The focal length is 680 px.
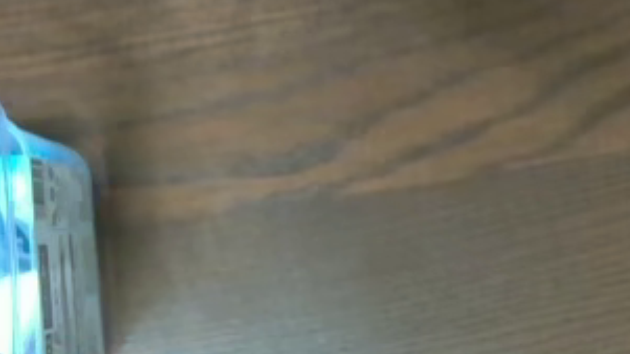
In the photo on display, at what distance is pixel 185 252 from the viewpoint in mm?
314

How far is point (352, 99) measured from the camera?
0.312 metres

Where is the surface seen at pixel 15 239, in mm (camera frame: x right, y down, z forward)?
(-100, 21, 238)

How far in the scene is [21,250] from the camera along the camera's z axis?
245mm

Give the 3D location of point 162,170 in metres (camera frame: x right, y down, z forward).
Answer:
(-0.069, -0.003, 0.318)

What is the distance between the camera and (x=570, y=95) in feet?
0.990

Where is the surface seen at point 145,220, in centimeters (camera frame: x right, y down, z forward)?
(-7.6, 2.0, 31.7)

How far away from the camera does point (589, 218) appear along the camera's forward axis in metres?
0.297

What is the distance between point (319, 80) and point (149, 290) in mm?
122

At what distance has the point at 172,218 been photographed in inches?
12.45

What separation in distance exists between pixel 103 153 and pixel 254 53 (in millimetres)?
83

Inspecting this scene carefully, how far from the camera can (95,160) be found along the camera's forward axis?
32.2 cm

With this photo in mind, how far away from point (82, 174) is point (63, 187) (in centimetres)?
2.6

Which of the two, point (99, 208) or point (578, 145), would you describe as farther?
point (99, 208)

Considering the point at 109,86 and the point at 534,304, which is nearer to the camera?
the point at 534,304

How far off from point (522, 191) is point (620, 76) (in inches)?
2.78

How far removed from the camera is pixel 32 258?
0.247 metres

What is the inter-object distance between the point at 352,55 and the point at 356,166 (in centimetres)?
5.2

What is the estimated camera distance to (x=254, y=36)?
1.047ft

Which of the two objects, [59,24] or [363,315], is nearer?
[363,315]

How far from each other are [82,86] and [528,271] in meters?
0.221
